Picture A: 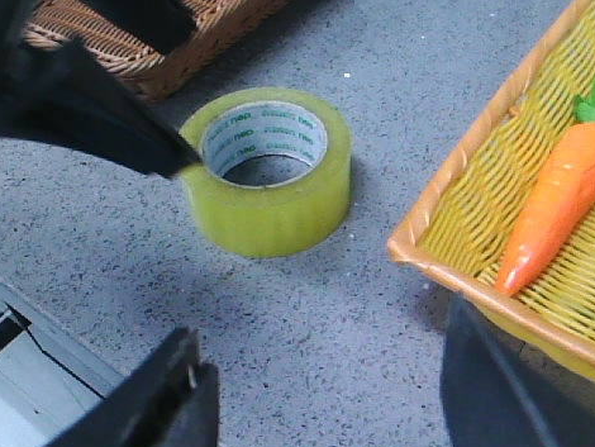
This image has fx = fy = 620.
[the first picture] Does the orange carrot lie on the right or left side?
right
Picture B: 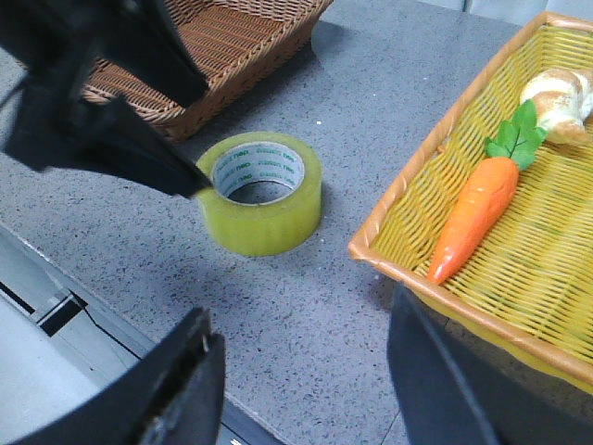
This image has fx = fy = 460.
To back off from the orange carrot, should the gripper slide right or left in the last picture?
left
